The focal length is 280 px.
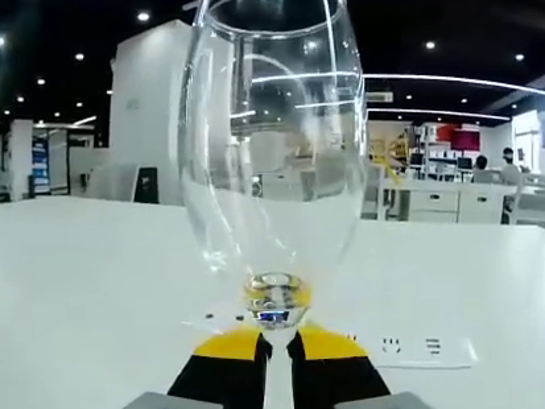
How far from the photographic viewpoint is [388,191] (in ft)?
6.236

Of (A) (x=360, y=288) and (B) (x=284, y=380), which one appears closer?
(B) (x=284, y=380)

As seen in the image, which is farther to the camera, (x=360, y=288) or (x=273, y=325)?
(x=360, y=288)

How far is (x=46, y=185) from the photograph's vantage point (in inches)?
168.08

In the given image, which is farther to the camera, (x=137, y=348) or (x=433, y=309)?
(x=433, y=309)

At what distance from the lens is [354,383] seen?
7.2cm

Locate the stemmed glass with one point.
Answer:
[273, 141]

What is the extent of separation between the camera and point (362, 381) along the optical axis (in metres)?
0.072

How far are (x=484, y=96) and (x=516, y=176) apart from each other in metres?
2.846

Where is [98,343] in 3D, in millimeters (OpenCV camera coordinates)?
(-171, 139, 212)

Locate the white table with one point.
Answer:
(23,319)

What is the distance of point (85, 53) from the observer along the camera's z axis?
9.747 feet

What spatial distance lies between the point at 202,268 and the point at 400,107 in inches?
202.84

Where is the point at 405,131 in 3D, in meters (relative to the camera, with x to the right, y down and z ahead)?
(2.366, -1.285, 4.450)

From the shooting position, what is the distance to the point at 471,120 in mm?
4084

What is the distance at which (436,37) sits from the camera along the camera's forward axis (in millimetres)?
2734

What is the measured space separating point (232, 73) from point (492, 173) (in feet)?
11.313

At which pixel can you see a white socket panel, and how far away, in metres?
(421, 351), 0.208 metres

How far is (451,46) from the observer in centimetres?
281.3

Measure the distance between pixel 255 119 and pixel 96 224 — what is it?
2.658ft
